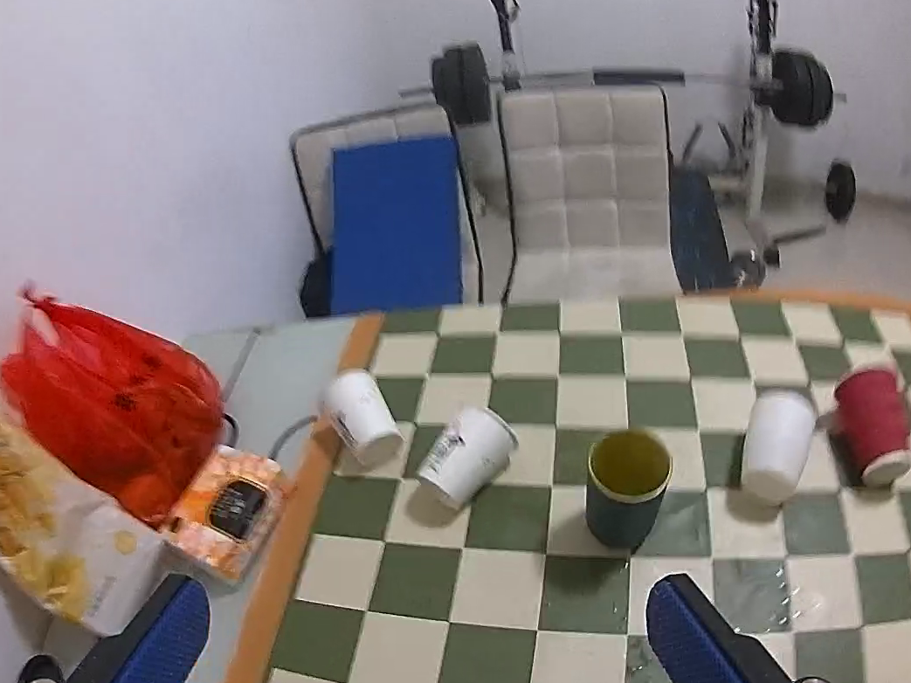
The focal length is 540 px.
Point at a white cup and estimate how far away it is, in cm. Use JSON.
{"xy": [362, 416], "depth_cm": 56.5}
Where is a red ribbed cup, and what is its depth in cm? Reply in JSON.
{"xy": [874, 424], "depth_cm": 40.7}
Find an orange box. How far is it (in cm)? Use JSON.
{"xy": [234, 505], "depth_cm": 53.1}
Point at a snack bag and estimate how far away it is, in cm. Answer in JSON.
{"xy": [18, 510], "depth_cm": 42.9}
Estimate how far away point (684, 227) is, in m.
1.642
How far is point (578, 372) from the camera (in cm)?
61.6
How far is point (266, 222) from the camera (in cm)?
110.3
